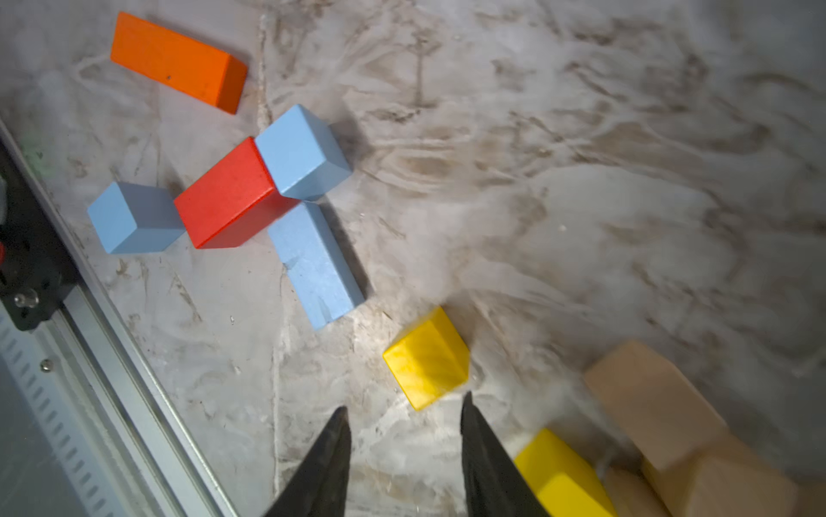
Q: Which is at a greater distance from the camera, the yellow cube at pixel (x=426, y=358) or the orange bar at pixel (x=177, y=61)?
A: The farther one is the orange bar.
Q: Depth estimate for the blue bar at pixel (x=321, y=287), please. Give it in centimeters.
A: The blue bar at pixel (x=321, y=287) sits about 15.5 cm away.
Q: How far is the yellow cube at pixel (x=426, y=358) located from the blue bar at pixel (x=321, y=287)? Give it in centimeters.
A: Around 6.6 cm.
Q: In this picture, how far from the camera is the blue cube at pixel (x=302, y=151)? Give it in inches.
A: Around 5.4 in.
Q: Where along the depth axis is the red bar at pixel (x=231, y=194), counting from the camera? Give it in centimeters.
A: 14.9 cm.
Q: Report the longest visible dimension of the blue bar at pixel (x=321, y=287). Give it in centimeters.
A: Estimated 6.0 cm.
